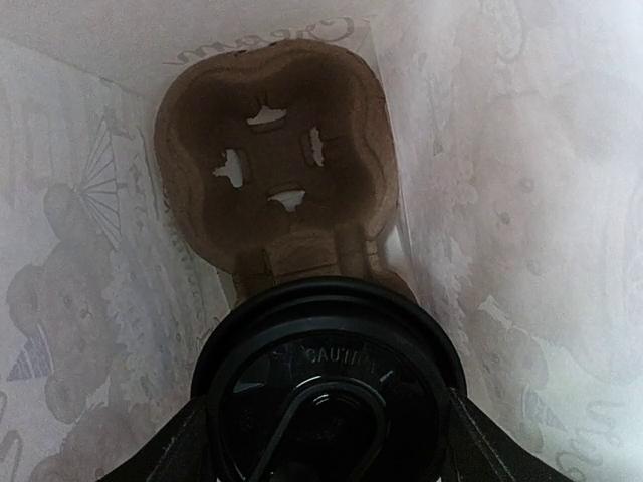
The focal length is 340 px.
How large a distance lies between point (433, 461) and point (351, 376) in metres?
0.037

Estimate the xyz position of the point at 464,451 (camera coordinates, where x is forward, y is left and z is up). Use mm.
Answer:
(73, -37, -56)

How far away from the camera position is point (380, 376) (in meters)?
0.080

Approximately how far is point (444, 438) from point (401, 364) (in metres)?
0.027

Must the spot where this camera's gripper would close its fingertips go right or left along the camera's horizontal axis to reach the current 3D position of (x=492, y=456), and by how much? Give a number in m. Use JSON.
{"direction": "right", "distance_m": 0.036}

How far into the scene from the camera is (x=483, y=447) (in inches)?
2.49

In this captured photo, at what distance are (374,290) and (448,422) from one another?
1.73 inches

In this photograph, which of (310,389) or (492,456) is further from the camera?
(310,389)

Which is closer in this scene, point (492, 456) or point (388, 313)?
point (492, 456)

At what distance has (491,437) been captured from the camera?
2.50 inches

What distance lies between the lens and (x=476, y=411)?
0.248ft

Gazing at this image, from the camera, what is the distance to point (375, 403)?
81 mm

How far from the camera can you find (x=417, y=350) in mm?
80

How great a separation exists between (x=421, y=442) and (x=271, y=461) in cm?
4.2

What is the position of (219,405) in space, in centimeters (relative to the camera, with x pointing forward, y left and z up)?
(8.0, 2.7, -4.4)

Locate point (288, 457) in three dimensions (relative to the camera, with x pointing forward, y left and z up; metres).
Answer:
(0.081, 0.009, -0.060)

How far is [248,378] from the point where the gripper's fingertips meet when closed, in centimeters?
2.9

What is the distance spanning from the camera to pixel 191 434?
0.247 ft

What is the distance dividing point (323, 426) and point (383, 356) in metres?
0.025

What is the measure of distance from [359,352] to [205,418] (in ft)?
0.163

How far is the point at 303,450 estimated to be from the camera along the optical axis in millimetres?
81

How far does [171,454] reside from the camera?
0.206ft

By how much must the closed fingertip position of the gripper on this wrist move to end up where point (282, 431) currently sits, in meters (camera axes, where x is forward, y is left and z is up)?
(-0.012, 0.012, 0.001)
